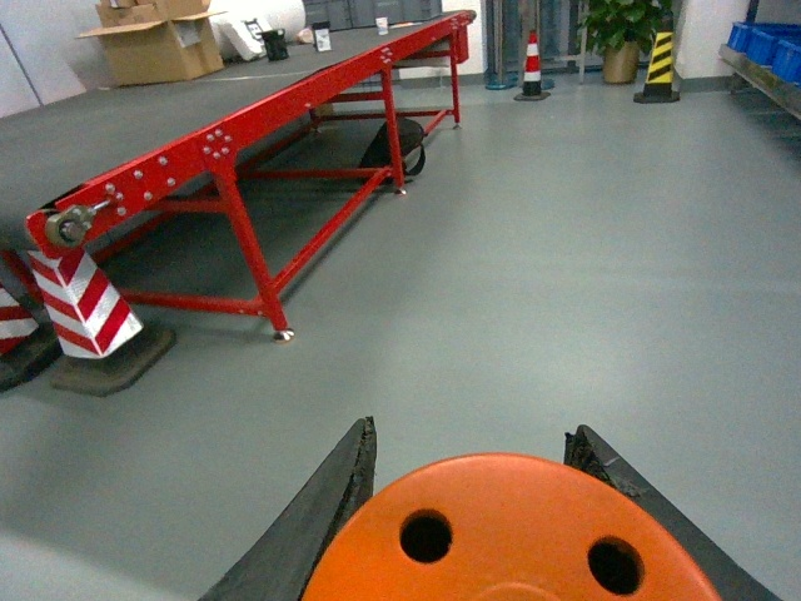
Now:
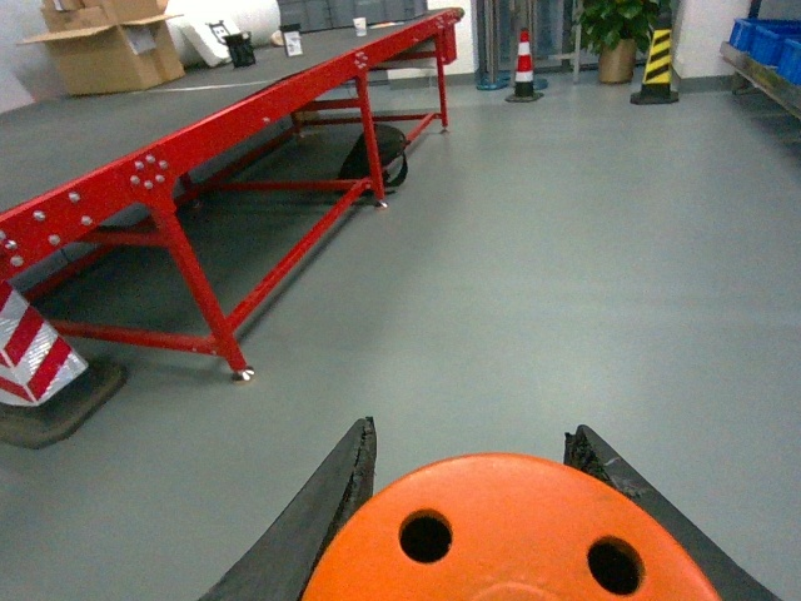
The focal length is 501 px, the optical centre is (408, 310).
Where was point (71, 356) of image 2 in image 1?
[130, 316]
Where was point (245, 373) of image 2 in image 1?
[286, 334]
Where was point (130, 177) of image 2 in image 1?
[203, 147]
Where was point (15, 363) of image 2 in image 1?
[85, 319]
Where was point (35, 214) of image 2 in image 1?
[135, 173]
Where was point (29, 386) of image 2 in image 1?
[96, 340]
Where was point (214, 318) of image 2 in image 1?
[262, 280]
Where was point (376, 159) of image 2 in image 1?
[397, 149]
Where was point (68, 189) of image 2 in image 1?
[159, 154]
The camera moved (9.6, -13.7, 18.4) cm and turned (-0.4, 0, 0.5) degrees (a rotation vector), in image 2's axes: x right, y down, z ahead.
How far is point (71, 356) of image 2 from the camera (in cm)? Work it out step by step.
Same point in image 1: (130, 316)
Lens distortion: small
Corrected for the turn = (130, 316) rotated by (0.4, 0, -0.5) degrees = (130, 315)
Parallax in x = 130 - 71 = 59 px
Pixels from centre = 130 - 408 = -278 px
Depth = (focal length * move right - pixels from centre * move ahead) / parallax = (501 * 9.6 - (-278) * 18.4) / 59 = (4809.6 - (-5115.2)) / 59 = 9924.8 / 59 = 168.2 cm
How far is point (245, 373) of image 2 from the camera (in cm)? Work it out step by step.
Same point in image 1: (286, 334)
Lens distortion: small
Corrected for the turn = (286, 334) rotated by (0.4, 0, -0.5) degrees = (286, 332)
Parallax in x = 286 - 245 = 41 px
Pixels from centre = 286 - 408 = -122 px
Depth = (focal length * move right - pixels from centre * move ahead) / parallax = (501 * 9.6 - (-122) * 18.4) / 41 = (4809.6 - (-2244.8)) / 41 = 7054.4 / 41 = 172.1 cm
